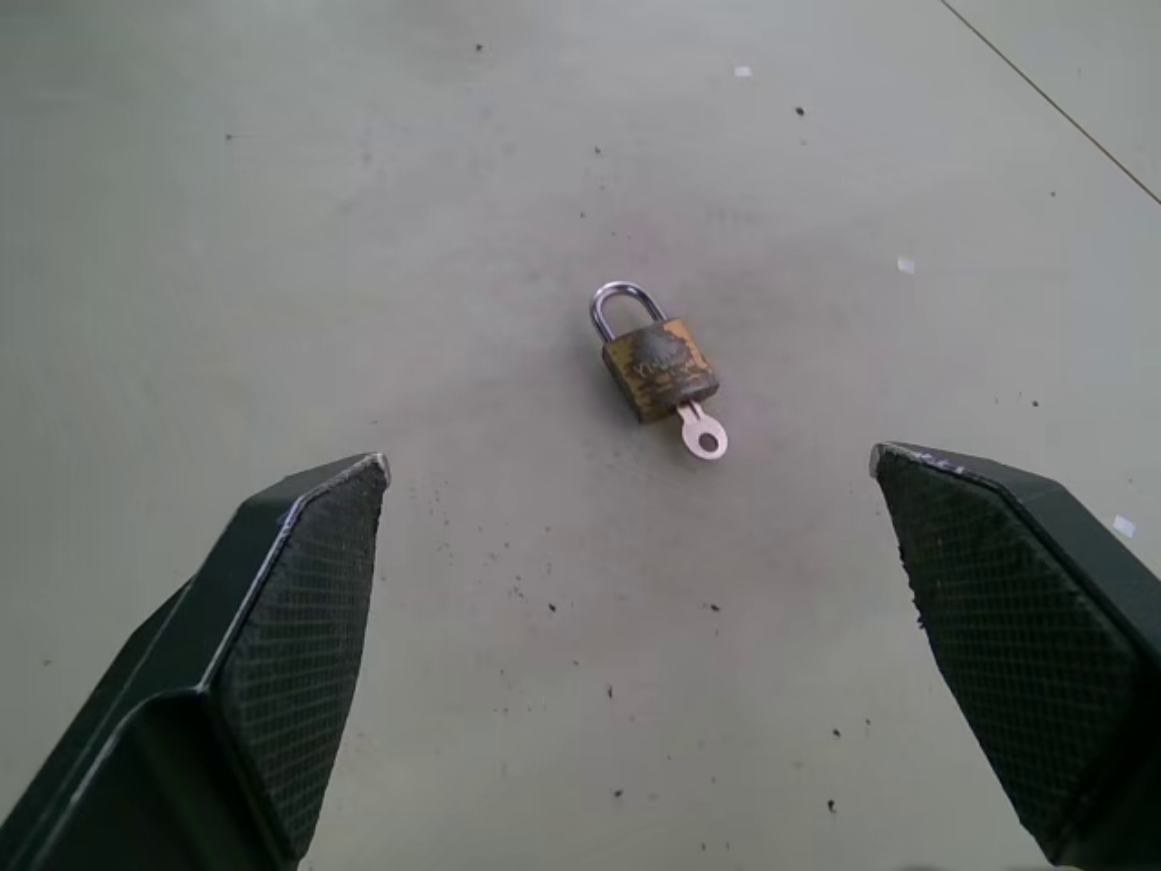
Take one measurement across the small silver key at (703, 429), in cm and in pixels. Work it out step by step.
Real span ≈ 1.6 cm
Opposite edges: (698, 402), (709, 459)
Span in pixels = √((709 - 698)² + (459 - 402)²) = 58 px
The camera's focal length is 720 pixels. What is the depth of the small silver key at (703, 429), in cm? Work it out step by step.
Depth = focal length · real span / span in pixels = 720 · 1.6 / 58 = 19.9 cm
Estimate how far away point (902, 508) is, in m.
0.094
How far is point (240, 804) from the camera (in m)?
0.062
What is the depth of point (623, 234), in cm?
22.3
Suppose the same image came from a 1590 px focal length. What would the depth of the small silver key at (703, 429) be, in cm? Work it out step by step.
Depth = focal length · real span / span in pixels = 1590 · 1.6 / 58 = 43.9 cm
